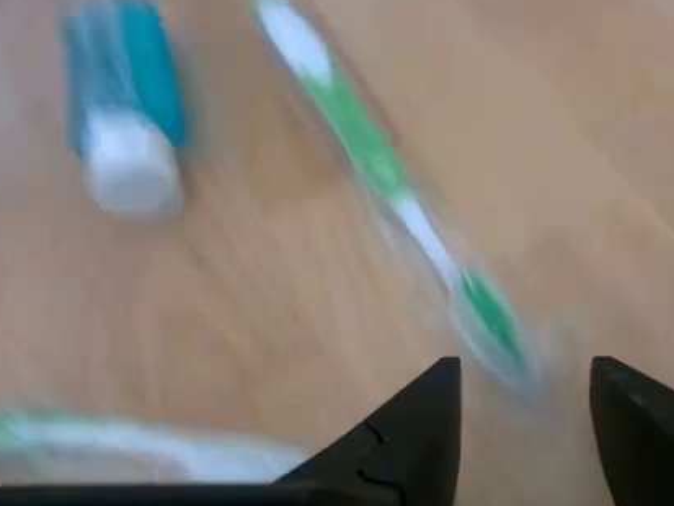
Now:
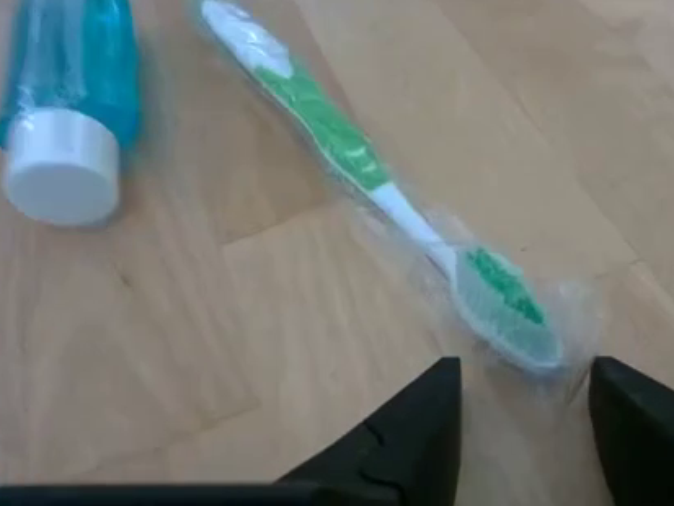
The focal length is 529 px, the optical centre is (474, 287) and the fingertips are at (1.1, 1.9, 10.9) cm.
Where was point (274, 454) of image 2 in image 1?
[335, 395]
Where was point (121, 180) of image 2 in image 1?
[180, 175]
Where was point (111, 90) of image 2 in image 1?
[157, 96]
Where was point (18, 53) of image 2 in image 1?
[75, 63]
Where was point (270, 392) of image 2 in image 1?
[327, 339]
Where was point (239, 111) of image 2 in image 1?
[267, 93]
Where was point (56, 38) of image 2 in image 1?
[105, 53]
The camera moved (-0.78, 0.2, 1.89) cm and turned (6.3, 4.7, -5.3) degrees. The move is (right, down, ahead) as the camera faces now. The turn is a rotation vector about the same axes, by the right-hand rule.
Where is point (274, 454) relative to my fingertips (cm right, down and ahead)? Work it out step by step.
Same point in image 1: (335, 395)
Lens distortion: small
Corrected for the turn = (335, 395) rotated by (-6.3, -4.7, 5.3) degrees = (270, 445)
Parallax in y = 445 − 454 = -9 px, too small to triangulate
Depth ≈ 10.8 cm
Right of the camera = (x − centre x) × depth ÷ focal length = (274 − 474) × 10.8 ÷ 529 = -4.1 cm
Down from the camera = (y − centre y) × depth ÷ focal length = (454 − 287) × 10.8 ÷ 529 = 3.4 cm
From the fingertips = (right, down, depth) − fingertips = (-4.1, 3.4, 10.8) − (1.1, 1.9, 10.9) = (-5.2, 1.5, -0.1) cm
Between the fingers? no
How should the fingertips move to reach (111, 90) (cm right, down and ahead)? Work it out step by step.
Same point in image 1: (157, 96)
Lens distortion: small
Corrected for the turn = (157, 96) rotated by (-6.3, -4.7, 5.3) degrees = (125, 121)
Parallax in y = 121 − 90 = 31 px
Pixels from centre = 121 − 287 = -166 px
Depth = (focal length × move down − pixels from centre × move ahead) ÷ parallax = (529 × 0.2 − (-166) × 1.89) ÷ 31 = (105.8 − (-313.74)) ÷ 31 = 419.54 ÷ 31 = 13.5 cm
Right of the camera ≈ -9.4 cm
Down from the camera ≈ -5.1 cm
From the fingertips = (right, down, depth) − fingertips = (-9.4, -5.1, 13.5) − (1.1, 1.9, 10.9) = (-10.5, -7.0, 2.6) cm
Between the fingers? no
